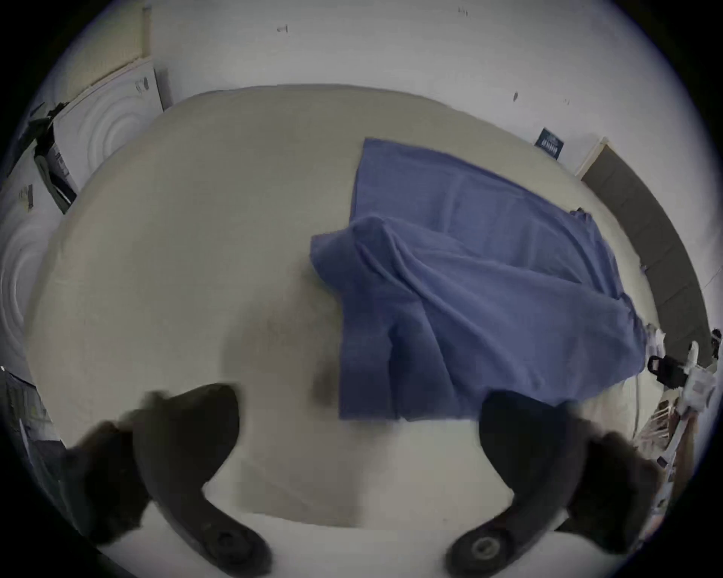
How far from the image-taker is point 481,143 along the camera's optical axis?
0.39 meters

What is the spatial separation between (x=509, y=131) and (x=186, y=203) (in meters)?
1.16

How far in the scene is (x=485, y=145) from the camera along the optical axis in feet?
1.28

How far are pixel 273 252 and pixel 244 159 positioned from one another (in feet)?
0.59

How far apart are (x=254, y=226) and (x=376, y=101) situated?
0.55 meters

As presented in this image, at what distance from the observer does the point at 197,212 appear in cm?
17.4

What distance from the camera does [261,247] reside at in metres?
0.16

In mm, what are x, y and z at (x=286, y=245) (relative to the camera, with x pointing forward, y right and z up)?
(168, -62, 37)

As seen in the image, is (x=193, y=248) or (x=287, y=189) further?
(x=287, y=189)

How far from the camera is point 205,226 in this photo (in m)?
0.17

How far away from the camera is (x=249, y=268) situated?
15.4 cm

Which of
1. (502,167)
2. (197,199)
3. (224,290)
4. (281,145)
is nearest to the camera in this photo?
(224,290)

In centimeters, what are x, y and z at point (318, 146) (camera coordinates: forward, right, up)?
(25.3, -6.1, 20.2)

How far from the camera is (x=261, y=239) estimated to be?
0.17 m

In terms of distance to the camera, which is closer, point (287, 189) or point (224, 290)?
point (224, 290)

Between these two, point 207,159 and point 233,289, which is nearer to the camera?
point 233,289

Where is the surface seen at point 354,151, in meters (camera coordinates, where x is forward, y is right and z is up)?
(0.255, -0.011, 0.190)

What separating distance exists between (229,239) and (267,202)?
0.177 ft

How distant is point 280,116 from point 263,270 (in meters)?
0.38

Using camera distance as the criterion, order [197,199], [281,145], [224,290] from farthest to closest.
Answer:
[281,145] → [197,199] → [224,290]

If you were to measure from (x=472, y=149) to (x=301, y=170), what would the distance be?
0.36m

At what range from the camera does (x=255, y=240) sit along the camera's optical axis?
16.6 centimetres

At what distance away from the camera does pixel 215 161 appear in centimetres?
21.9
